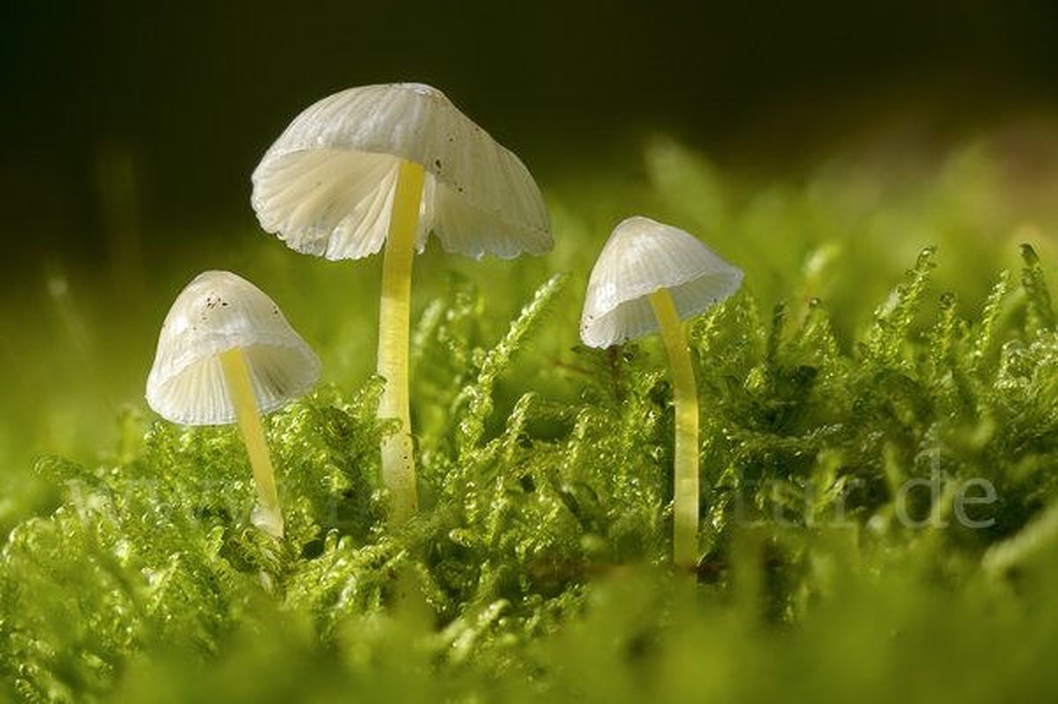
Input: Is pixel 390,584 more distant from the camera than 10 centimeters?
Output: no
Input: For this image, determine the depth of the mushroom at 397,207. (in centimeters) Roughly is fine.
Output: ~6 centimeters
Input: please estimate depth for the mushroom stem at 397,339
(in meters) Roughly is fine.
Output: ~0.06 meters
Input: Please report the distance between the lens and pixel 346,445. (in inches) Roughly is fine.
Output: ~2 inches
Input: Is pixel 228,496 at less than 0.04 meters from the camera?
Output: no
